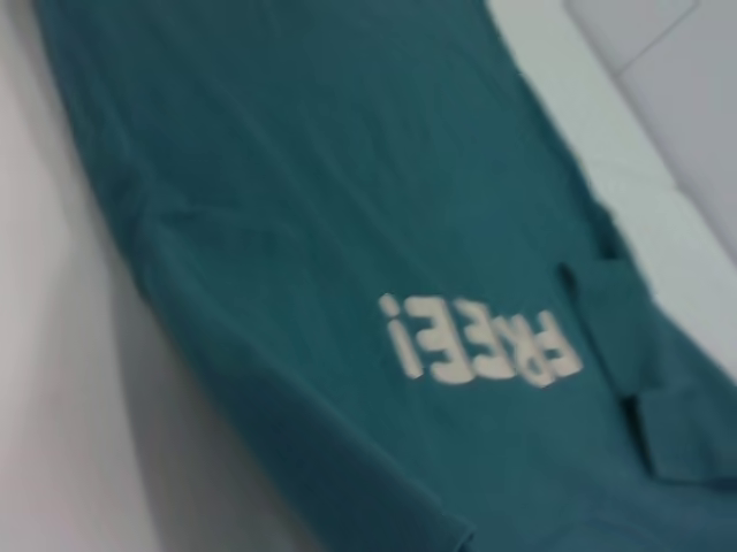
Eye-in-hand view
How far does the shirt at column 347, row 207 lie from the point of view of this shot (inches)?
I'd estimate 15.5 in.
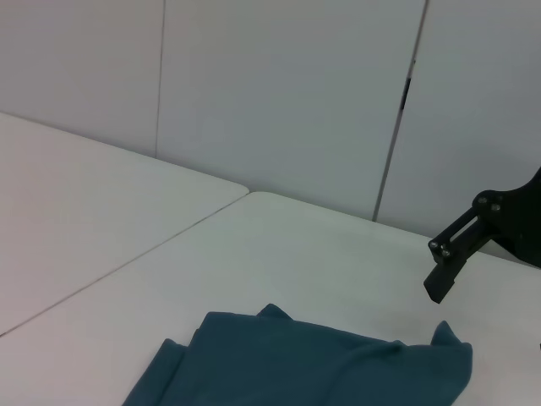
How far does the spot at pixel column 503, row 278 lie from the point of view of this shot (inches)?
I'd estimate 24.9 in.
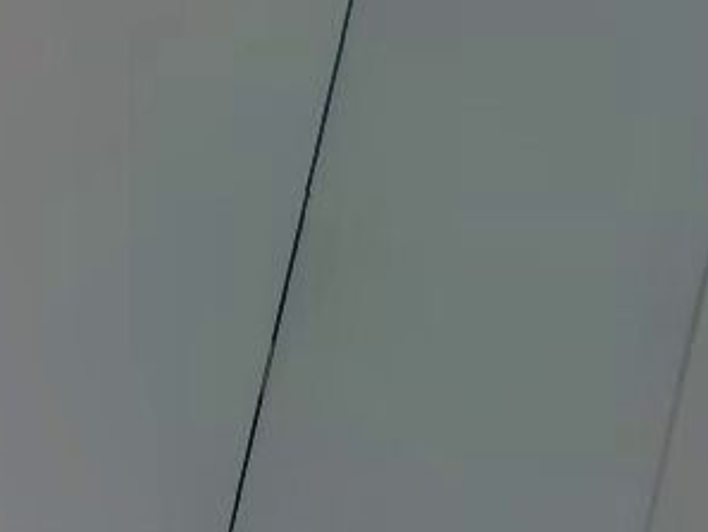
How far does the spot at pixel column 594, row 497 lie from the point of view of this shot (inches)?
I'd estimate 39.1 in.
